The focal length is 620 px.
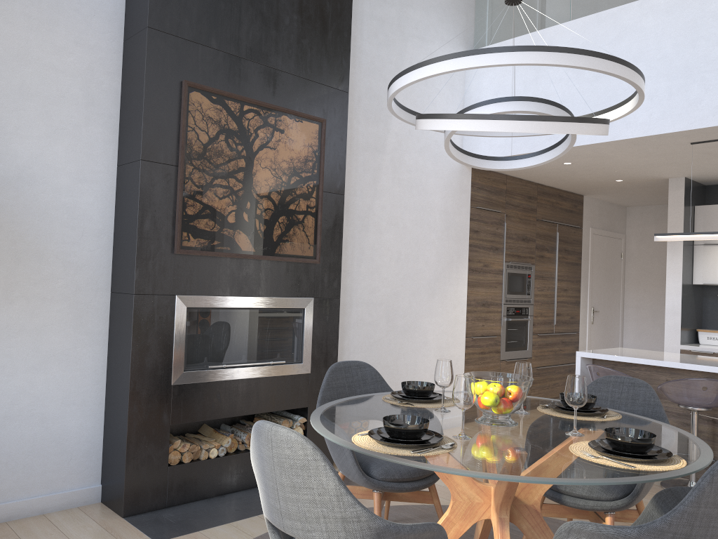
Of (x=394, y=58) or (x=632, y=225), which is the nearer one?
(x=394, y=58)

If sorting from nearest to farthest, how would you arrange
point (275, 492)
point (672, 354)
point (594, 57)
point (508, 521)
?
point (275, 492) → point (594, 57) → point (508, 521) → point (672, 354)

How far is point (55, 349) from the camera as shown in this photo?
3406mm

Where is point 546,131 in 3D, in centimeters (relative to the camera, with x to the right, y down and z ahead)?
(65, -48, 217)

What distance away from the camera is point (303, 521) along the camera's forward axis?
1746mm

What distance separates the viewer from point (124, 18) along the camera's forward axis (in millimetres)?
3649

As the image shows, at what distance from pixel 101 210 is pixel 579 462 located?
2.86 m

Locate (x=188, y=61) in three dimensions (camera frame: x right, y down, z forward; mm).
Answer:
(-984, -1198, 3583)

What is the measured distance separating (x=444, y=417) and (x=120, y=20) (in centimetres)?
291

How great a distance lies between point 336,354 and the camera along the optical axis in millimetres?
4386

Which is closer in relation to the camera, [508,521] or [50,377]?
[508,521]

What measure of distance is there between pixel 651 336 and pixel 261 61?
20.9 ft

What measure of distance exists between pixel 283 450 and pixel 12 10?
287 cm

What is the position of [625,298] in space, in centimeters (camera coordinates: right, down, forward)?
(355, 39, 830)

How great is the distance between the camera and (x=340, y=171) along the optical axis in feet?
14.4

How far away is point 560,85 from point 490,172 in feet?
4.01

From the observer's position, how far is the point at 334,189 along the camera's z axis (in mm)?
4359

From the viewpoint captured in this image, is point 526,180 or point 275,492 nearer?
point 275,492

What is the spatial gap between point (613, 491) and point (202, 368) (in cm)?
228

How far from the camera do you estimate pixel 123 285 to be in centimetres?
349

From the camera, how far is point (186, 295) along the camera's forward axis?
141 inches

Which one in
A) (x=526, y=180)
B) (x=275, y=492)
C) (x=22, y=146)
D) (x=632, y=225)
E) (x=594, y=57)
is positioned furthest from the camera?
(x=632, y=225)

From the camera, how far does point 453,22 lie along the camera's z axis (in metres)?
5.76
